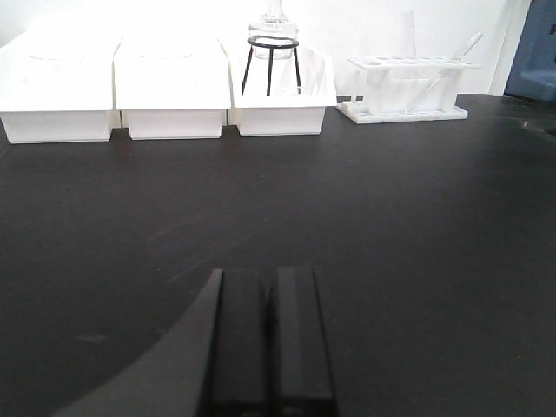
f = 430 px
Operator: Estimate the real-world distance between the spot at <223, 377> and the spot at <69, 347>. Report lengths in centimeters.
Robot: 25.9 cm.
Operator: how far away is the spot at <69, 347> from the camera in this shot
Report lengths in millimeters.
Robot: 292 mm.
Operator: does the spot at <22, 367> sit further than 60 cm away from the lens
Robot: No.
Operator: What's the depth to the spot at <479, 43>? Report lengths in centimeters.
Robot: 88.7 cm.
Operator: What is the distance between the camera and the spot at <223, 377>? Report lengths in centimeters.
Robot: 7.7 cm.
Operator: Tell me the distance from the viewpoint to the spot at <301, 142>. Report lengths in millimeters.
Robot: 639 mm.
